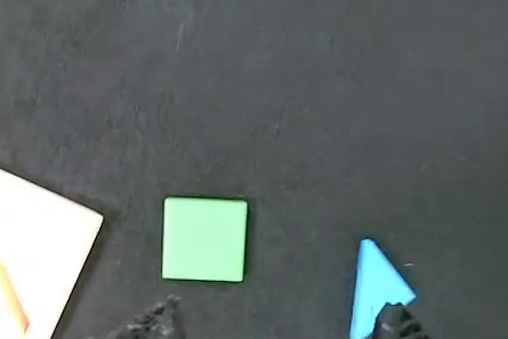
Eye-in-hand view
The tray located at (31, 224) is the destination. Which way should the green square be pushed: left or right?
left

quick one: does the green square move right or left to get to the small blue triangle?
right

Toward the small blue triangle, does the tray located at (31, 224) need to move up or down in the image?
down

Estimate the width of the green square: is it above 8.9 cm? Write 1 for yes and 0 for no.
0

